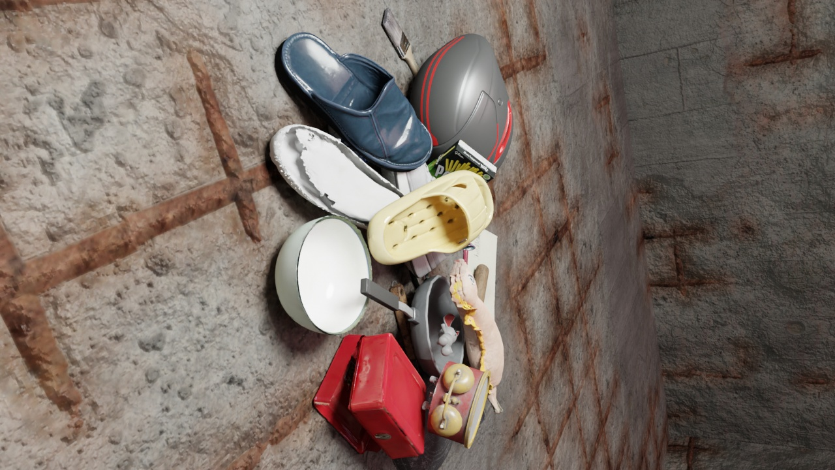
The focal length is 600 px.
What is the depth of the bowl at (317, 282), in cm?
78.3
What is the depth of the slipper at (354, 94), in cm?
82.7
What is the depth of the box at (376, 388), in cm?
86.7
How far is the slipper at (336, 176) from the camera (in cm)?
83.5
